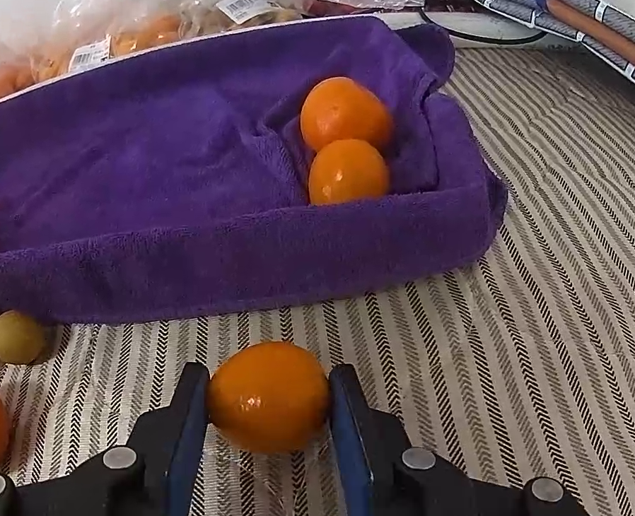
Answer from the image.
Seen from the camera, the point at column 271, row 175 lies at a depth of 201 mm.
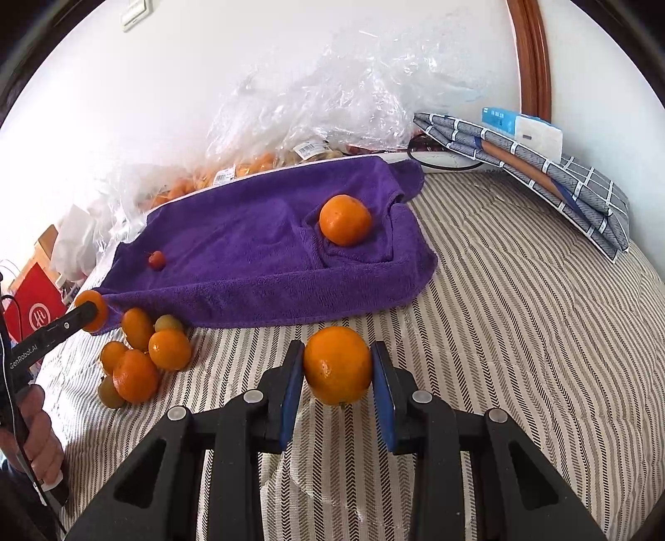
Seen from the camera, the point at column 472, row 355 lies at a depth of 130 mm.
